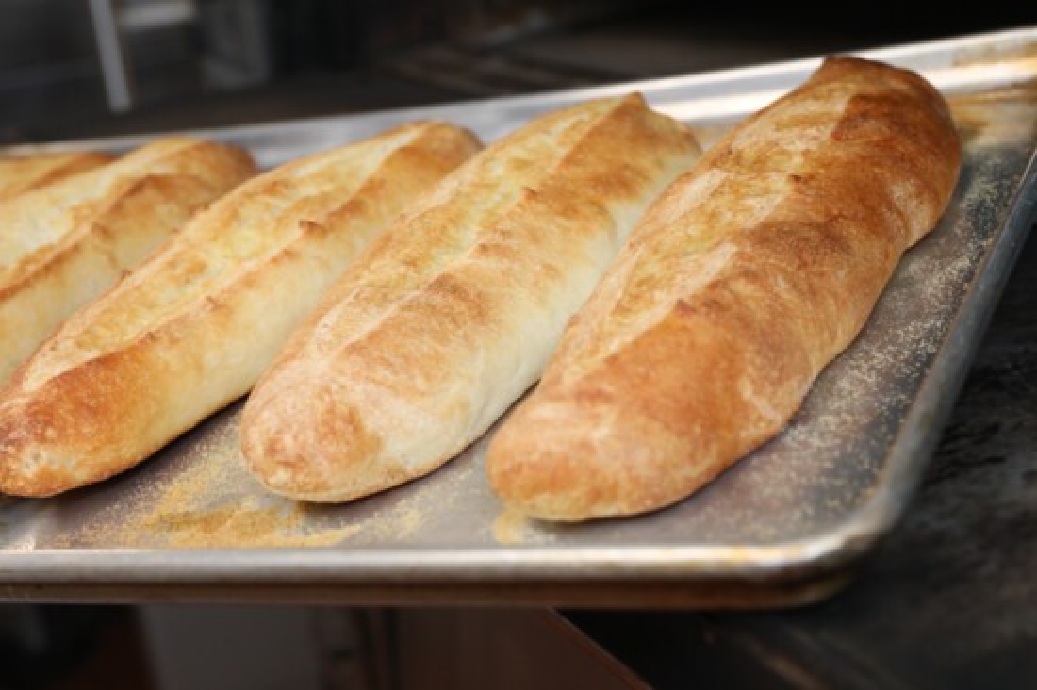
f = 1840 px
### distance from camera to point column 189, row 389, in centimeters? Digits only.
93.6

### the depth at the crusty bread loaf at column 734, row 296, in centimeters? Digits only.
84.0

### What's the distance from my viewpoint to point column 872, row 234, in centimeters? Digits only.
90.8

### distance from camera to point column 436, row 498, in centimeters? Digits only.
83.9

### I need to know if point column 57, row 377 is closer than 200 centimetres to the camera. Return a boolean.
True

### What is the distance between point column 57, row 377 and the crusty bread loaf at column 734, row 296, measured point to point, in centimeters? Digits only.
33.7

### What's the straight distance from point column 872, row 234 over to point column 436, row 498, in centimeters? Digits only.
25.5

